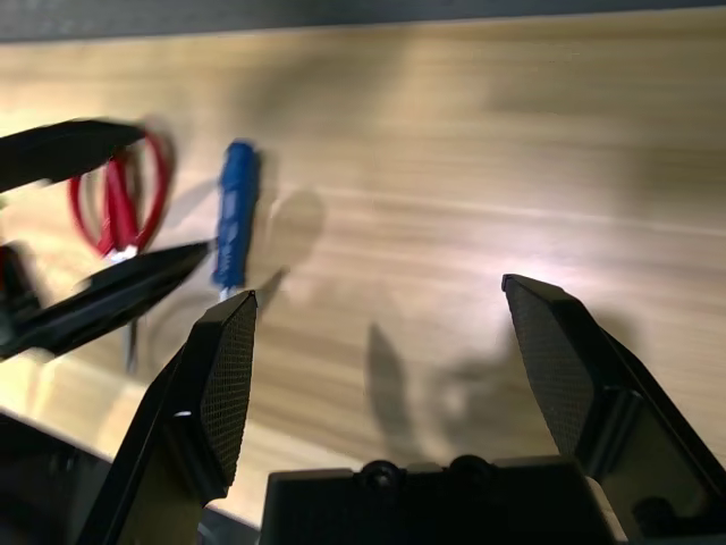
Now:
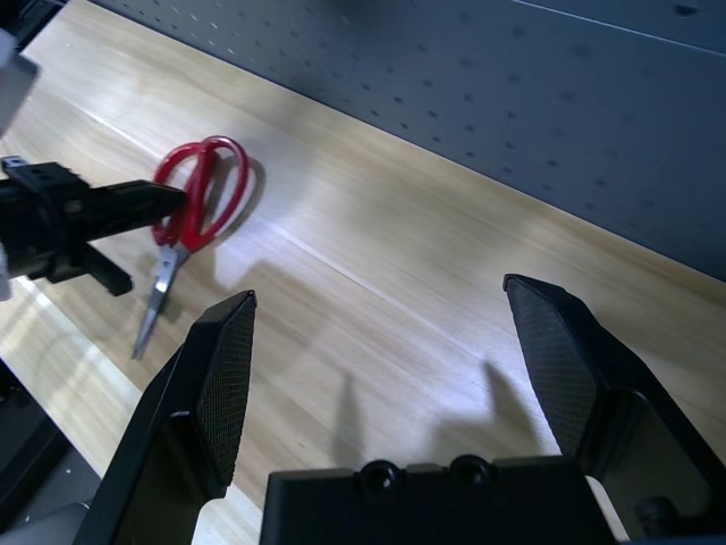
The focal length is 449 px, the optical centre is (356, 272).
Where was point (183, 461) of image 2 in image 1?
on the gripper
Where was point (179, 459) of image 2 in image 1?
on the gripper
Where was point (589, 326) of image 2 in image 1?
on the gripper
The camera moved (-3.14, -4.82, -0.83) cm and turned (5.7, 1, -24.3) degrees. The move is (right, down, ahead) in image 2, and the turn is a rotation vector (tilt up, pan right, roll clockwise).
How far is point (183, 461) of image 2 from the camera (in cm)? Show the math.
Same point in image 1: it moves with the camera, so can't triangulate
Depth by eye ≈ 8.3 cm
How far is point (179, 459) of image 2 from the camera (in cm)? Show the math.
Same point in image 1: it moves with the camera, so can't triangulate
Depth by eye ≈ 8.2 cm
